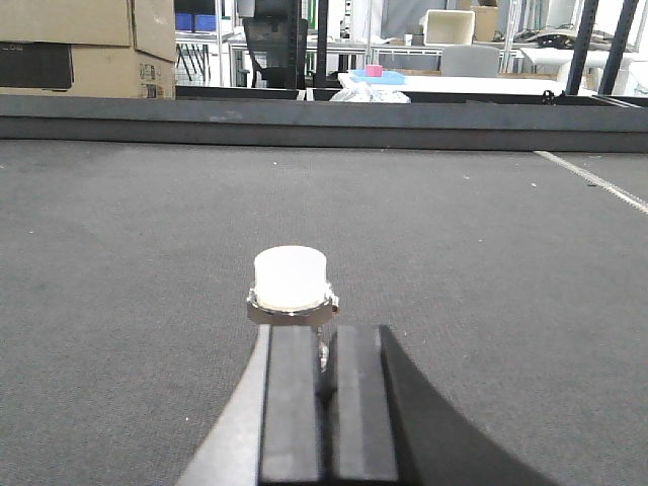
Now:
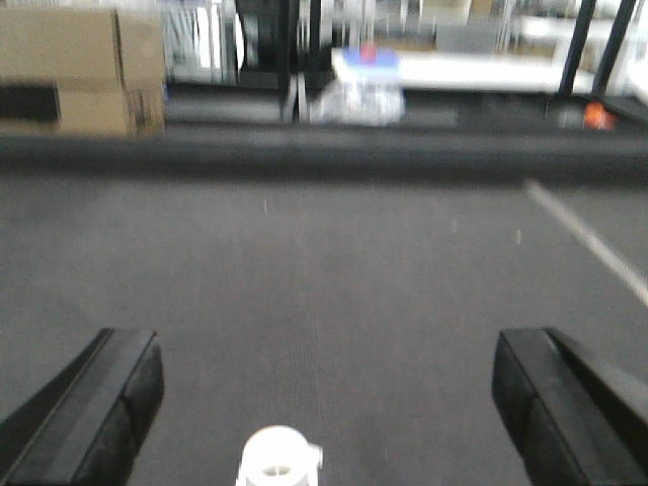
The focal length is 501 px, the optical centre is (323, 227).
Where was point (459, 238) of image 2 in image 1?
[472, 186]
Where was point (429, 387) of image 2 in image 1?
[448, 287]
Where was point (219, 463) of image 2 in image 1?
[228, 338]
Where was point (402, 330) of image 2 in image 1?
[417, 247]
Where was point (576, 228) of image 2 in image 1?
[592, 179]
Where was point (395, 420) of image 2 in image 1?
[413, 310]
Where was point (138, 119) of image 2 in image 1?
[149, 88]
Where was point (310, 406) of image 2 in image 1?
hidden
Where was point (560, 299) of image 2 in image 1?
[581, 226]
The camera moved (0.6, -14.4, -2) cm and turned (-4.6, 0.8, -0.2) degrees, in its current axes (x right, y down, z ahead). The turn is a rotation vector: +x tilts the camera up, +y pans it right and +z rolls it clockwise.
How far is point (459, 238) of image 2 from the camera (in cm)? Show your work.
Same point in image 1: (472, 186)
Lens distortion: small
Without the rotation = (472, 186) rotated by (4.6, -0.8, 0.2) degrees = (466, 146)
Disparity in y = 146 − 238 = -92 px
Pixels from centre = 146 − 227 = -81 px
Depth = (focal length × move down − pixels from centre × move ahead) / disparity = (501 × (-14.4) − (-81) × (-2)) / (-92) = (-7214.4 − 162) / (-92) = -7376.4 / (-92) = 80.2 cm
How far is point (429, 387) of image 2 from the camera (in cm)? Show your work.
Same point in image 1: (448, 287)
Lens distortion: small
Without the rotation = (448, 287) rotated by (4.6, -0.8, 0.2) degrees = (440, 247)
Disparity in y = 247 − 387 = -140 px
Pixels from centre = 247 − 227 = 20 px
Depth = (focal length × move down − pixels from centre × move ahead) / disparity = (501 × (-14.4) − 20 × (-2)) / (-140) = (-7214.4 − (-40)) / (-140) = -7174.4 / (-140) = 51.2 cm
